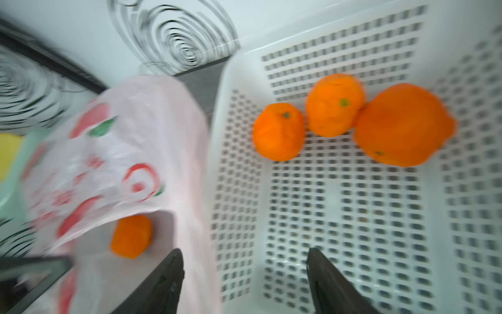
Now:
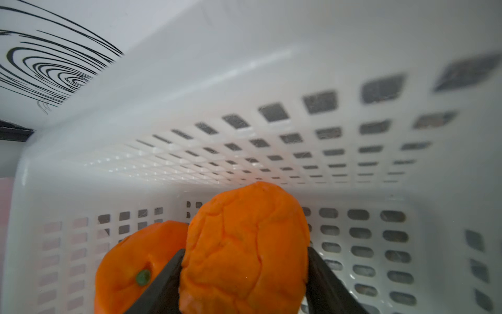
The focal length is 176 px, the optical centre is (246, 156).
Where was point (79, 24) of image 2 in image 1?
[228, 11]
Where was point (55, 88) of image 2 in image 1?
[169, 53]
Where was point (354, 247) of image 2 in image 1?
hidden
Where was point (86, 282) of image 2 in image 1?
[245, 124]
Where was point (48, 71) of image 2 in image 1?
[178, 39]
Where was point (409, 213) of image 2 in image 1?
hidden
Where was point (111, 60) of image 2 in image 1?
[227, 39]
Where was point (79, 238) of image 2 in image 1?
[246, 100]
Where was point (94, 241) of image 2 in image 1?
[249, 106]
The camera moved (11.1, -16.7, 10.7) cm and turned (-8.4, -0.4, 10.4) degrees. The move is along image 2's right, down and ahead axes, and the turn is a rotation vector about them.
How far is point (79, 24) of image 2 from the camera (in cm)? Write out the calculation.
Match in image 1: (228, 11)
Lens distortion: small, but non-square pixels can throw off triangulation
Depth by eye ≈ 20.9 cm
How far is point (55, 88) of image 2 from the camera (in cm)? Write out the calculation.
Match in image 1: (169, 53)
Lens distortion: small, but non-square pixels can throw off triangulation
Depth by eye ≈ 33.9 cm
